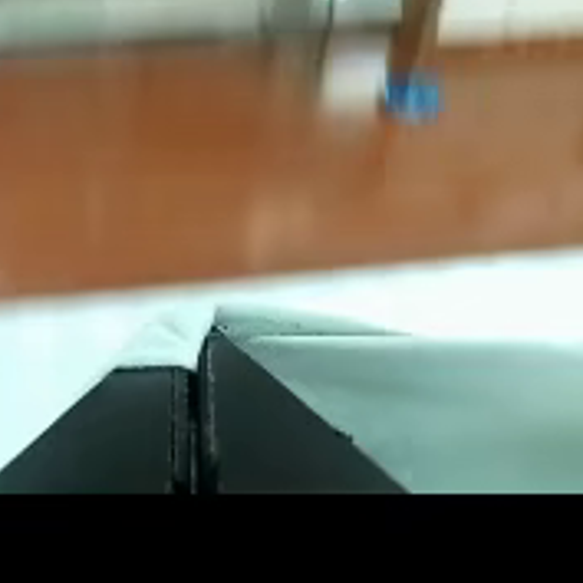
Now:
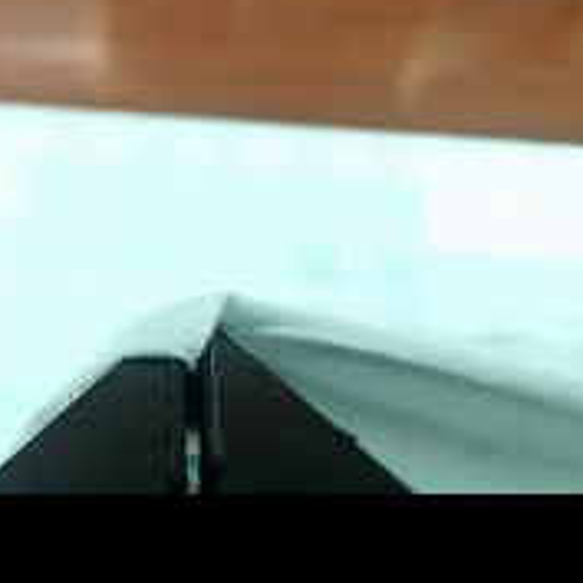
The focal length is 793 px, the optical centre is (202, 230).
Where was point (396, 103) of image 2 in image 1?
[204, 255]
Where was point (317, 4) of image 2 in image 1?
[130, 185]
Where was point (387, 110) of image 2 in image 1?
[197, 262]
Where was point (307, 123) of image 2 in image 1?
[134, 283]
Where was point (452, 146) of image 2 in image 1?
[254, 282]
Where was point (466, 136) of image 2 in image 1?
[263, 273]
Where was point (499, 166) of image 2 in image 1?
[292, 292]
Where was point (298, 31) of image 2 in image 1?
[117, 209]
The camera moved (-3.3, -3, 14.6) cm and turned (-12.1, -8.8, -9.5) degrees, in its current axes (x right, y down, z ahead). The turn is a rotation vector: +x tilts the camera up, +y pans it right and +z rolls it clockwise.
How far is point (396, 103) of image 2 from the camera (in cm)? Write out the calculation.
Same point in image 1: (204, 255)
Lens distortion: small
With the camera's turn undone = (204, 255) rotated by (12.1, 8.8, 9.5) degrees = (338, 96)
Shift in x = 338 - 396 = -58 px
Pixels from centre = 338 - 202 = 136 px
Depth = (focal length · move right - pixels from centre · move ahead) / shift = (793 · (-3.3) - 136 · 14.6) / (-58) = (-2616.9 - 1985.6) / (-58) = -4602.5 / (-58) = 79.4 cm
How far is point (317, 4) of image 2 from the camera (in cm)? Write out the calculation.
Same point in image 1: (130, 185)
Lens distortion: small
With the camera's turn undone = (130, 185) rotated by (12.1, 8.8, 9.5) degrees = (275, 11)
Shift in x = 275 - 317 = -42 px
Pixels from centre = 275 - 202 = 73 px
Depth = (focal length · move right - pixels from centre · move ahead) / shift = (793 · (-3.3) - 73 · 14.6) / (-42) = (-2616.9 - 1065.8) / (-42) = -3682.7 / (-42) = 87.7 cm
